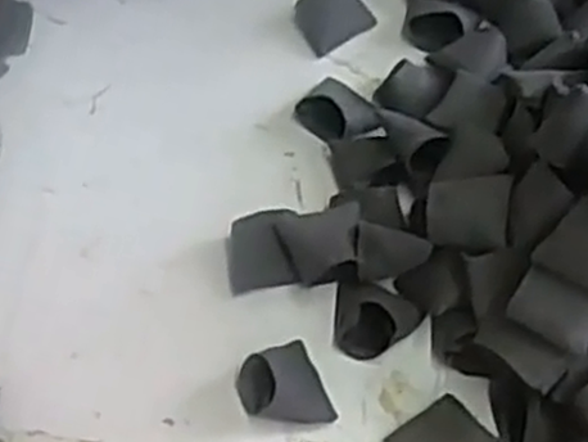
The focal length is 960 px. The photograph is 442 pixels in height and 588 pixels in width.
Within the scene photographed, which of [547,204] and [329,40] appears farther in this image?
[329,40]

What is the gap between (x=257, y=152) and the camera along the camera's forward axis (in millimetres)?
529

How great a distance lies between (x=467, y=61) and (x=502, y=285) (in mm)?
158

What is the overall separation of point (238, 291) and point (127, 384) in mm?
72

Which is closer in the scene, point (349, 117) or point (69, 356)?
point (69, 356)

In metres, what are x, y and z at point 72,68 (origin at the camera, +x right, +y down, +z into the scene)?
(-0.128, -0.088, 0.550)

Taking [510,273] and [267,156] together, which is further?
[267,156]

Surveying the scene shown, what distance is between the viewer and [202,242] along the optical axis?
0.496 m

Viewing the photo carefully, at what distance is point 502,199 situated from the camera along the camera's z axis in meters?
0.448

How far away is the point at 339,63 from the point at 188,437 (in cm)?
24.4

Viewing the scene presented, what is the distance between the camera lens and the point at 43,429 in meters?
0.429

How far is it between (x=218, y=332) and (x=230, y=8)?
0.216 m

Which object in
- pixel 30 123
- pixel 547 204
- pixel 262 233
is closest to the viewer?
pixel 547 204

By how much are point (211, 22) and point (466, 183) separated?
20.7 cm

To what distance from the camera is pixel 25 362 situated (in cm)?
45.0

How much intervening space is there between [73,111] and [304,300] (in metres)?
0.173

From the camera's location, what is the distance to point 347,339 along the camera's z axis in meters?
0.461

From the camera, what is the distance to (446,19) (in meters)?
0.565

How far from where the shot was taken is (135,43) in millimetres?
564

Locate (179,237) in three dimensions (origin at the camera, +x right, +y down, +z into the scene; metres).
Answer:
(-0.059, 0.008, 0.496)

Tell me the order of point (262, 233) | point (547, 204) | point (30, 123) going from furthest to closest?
point (30, 123)
point (262, 233)
point (547, 204)

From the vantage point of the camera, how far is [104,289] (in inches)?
18.74

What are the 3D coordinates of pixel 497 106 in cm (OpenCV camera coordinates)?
(10.4, -5.9, 50.1)
